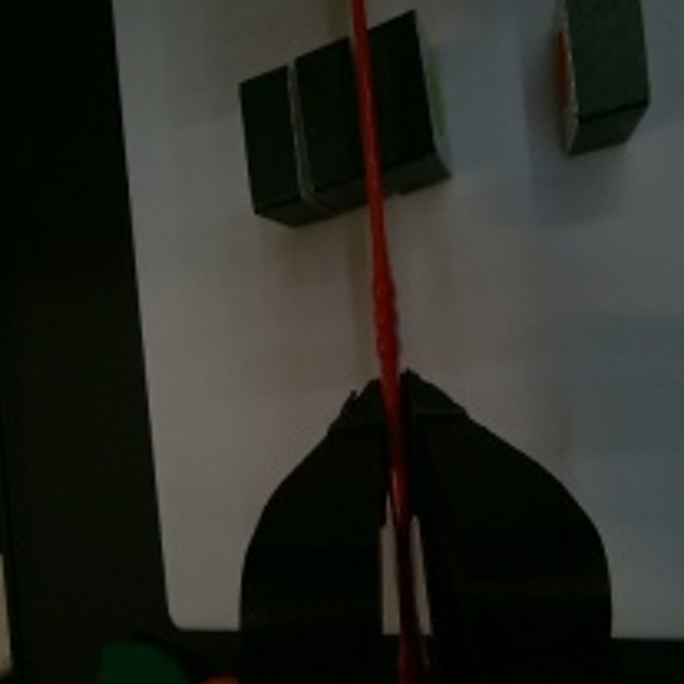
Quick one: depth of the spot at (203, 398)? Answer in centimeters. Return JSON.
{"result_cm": 25.0}
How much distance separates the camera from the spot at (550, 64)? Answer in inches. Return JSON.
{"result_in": 7.5}
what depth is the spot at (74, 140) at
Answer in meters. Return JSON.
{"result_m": 0.275}
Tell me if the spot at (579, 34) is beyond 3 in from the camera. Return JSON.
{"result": true}
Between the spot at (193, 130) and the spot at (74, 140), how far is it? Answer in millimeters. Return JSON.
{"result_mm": 73}
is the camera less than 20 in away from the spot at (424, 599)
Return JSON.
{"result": true}
